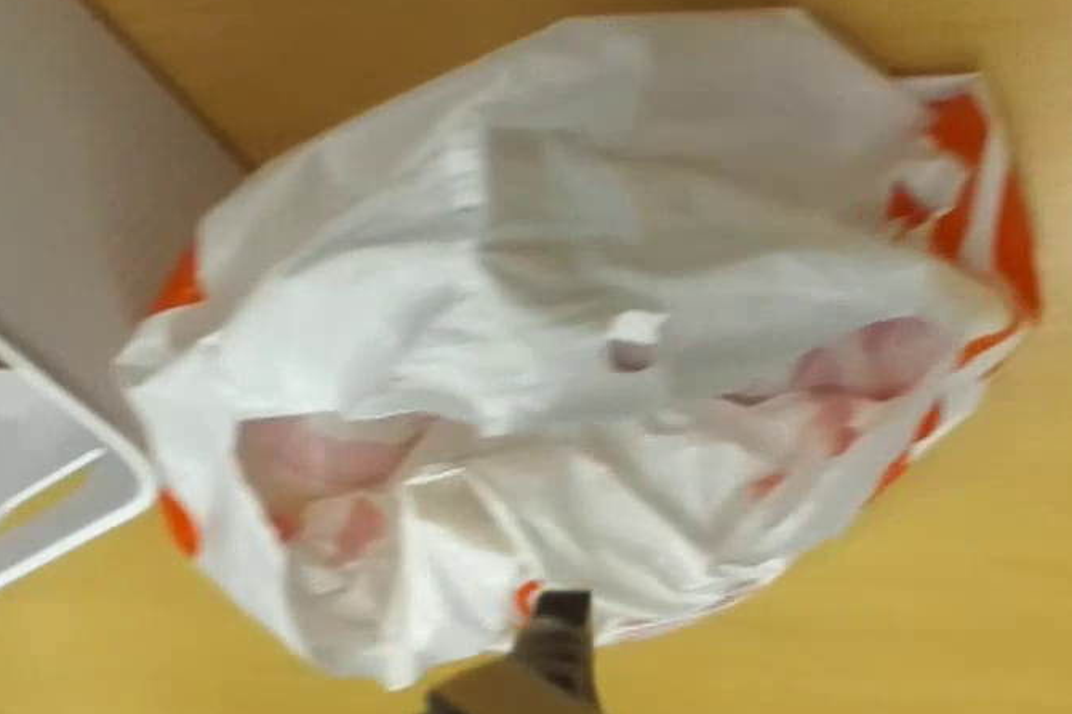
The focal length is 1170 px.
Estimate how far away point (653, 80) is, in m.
0.39
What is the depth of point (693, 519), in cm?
39.4
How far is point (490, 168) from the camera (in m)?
0.35
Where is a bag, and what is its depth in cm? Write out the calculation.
Pixel: (588, 320)
Endpoints: (467, 67), (715, 608)
Apparent size = sqrt((715 - 467)^2 + (608 - 67)^2) = 595 px
True size ≈ 19.8 cm
Depth = focal length * true size / apparent size = 1170 * 19.8 / 595 = 38.9 cm
